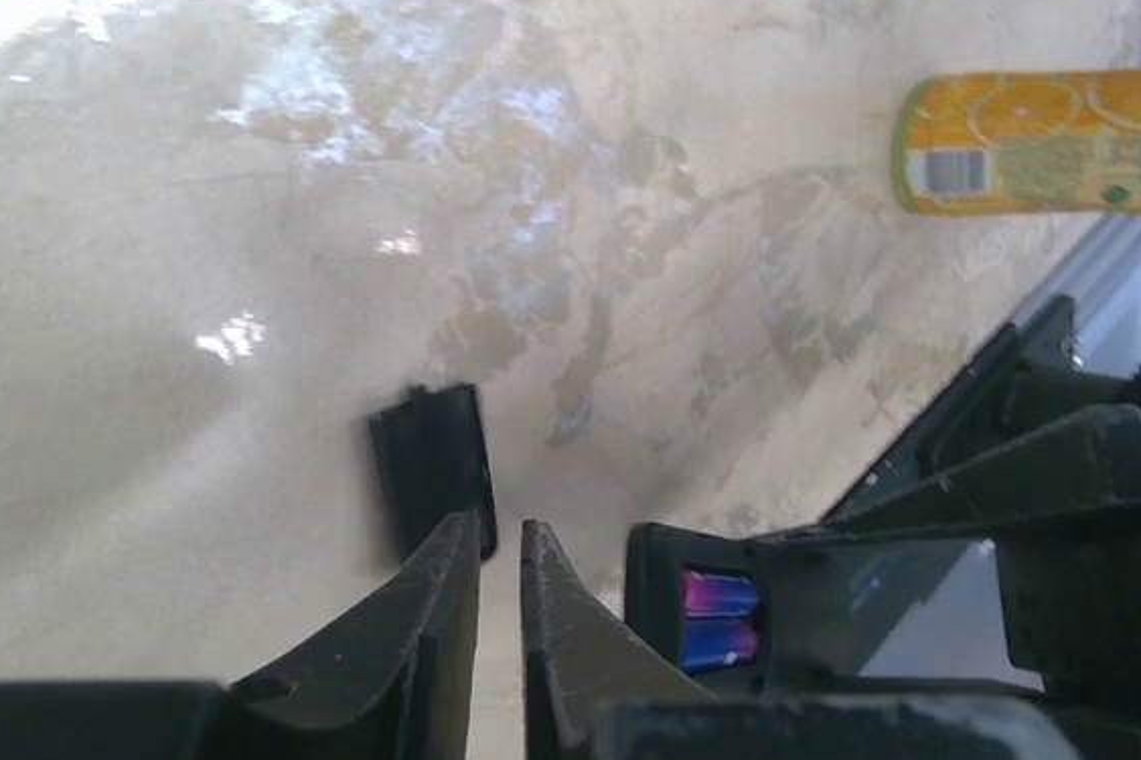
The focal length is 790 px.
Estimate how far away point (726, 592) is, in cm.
17.4
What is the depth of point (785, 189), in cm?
32.2
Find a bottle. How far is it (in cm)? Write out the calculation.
Location: (1077, 140)
Opposite edges: (1035, 73), (1035, 209)
Size in the image = 209 - 73 = 136 px
True size ≈ 5.7 cm
Distance from the camera = focal length * true size / size in the image = 790 * 5.7 / 136 = 33.1 cm
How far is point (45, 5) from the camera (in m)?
0.15
